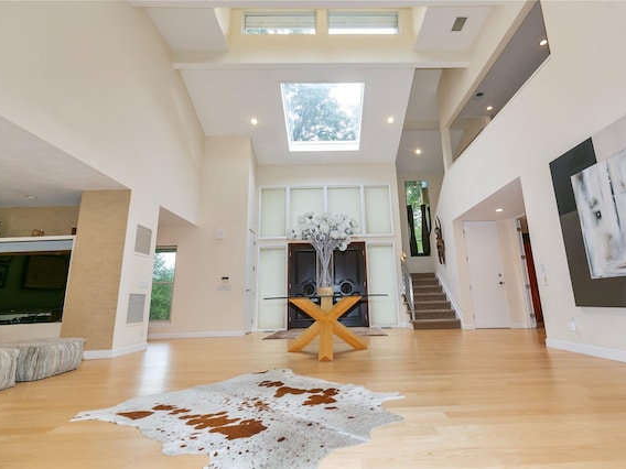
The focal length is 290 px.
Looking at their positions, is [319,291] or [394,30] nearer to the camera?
[319,291]

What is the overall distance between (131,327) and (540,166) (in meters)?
6.15

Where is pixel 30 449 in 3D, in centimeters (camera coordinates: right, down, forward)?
(-127, 98, 137)

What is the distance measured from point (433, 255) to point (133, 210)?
731 cm

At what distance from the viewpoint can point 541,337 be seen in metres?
4.33

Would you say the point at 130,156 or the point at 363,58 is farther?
the point at 363,58

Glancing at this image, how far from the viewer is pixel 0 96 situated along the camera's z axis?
2615 millimetres

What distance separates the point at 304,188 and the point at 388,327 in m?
4.27

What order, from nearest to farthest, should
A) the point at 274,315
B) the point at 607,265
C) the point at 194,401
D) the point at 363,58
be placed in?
the point at 194,401, the point at 607,265, the point at 363,58, the point at 274,315

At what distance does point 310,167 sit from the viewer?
810 cm

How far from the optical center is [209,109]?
6.77 m

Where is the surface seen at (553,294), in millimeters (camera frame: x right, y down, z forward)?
(3127, 778, 3539)

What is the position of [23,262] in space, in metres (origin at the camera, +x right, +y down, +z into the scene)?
(-4.04, 0.39, 4.25)

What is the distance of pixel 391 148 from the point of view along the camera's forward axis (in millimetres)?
7629

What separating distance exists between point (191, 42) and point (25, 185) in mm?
3767

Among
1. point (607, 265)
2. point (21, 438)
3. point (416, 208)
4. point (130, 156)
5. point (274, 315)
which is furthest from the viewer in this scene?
point (416, 208)

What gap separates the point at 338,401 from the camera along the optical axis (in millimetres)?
1793

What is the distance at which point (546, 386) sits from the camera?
1904 millimetres

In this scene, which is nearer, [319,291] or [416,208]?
[319,291]

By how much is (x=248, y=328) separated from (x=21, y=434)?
5257 mm

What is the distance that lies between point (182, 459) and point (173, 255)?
6.25m

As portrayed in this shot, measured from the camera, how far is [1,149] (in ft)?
10.3

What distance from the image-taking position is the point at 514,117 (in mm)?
4143
